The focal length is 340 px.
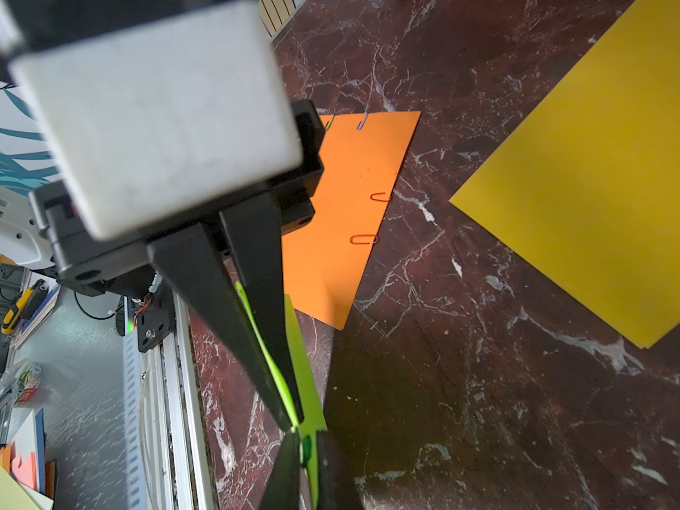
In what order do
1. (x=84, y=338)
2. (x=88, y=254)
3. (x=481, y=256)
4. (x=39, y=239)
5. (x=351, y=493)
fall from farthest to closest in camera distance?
(x=84, y=338) → (x=39, y=239) → (x=481, y=256) → (x=88, y=254) → (x=351, y=493)

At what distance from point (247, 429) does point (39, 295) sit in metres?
0.68

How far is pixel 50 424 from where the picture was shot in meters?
0.51

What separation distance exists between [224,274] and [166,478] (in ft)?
1.19

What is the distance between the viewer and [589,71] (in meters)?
0.27

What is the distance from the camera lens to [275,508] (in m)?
0.07

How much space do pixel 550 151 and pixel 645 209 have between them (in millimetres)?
67

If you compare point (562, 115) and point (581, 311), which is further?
point (562, 115)

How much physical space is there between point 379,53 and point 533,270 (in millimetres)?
286

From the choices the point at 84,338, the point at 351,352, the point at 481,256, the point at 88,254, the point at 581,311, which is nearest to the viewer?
the point at 88,254

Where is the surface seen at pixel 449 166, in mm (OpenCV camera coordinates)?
(93, -71, 305)

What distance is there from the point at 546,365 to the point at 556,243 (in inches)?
3.00

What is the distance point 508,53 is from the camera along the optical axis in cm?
31.1

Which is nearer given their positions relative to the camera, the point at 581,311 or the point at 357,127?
the point at 581,311

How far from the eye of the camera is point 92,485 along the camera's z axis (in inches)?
16.11

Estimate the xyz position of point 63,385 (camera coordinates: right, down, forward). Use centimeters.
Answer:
(-47.9, 21.0, 53.1)

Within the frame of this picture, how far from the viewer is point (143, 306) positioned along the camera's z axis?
46.4 centimetres

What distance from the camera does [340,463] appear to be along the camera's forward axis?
0.260 ft

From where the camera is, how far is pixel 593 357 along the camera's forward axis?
0.712ft

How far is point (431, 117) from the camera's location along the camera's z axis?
0.33m

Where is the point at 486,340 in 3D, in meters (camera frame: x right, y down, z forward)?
(0.100, 0.056, 0.247)

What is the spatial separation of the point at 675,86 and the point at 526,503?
261 mm

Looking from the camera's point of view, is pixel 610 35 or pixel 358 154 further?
pixel 358 154
